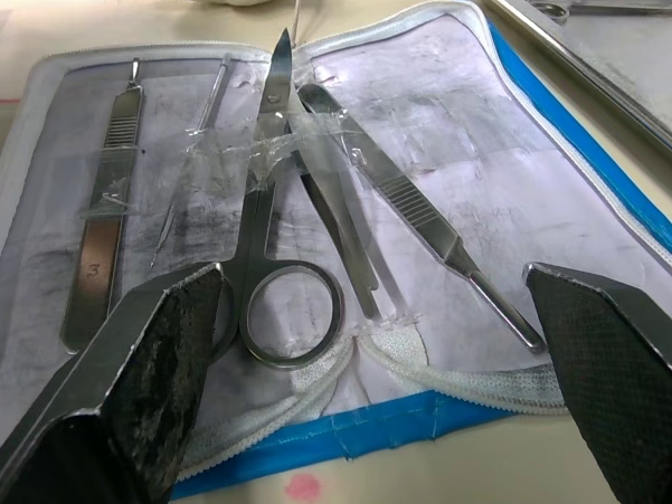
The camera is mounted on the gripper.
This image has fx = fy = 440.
Prompt: How far is the spot at (236,266) from where the picture was taken?
Response: approx. 10.7 centimeters

Prompt: Looking at this photo, is the flat scalpel handle @ (103,210) farther from the camera than the spot at (617,373)? Answer yes or no.
Response: yes

Prompt: What's the z-distance of the spot at (164,74) from the camera?
Response: approx. 16.6 centimeters

Prompt: Okay, how far behind the spot at (305,263) does the spot at (3,7) sit?
Response: approx. 10.9 centimeters

Prompt: Work out how far the spot at (322,387) is from the camera's viewpoint.
Response: approx. 9.0 centimeters

Prompt: Give me the range from the camera to the spot at (377,7).
Response: approx. 21.7 centimeters

Prompt: Length of the straight line joining the flat scalpel handle @ (103,210) and the spot at (377,7)?
Response: approx. 16.8 centimeters

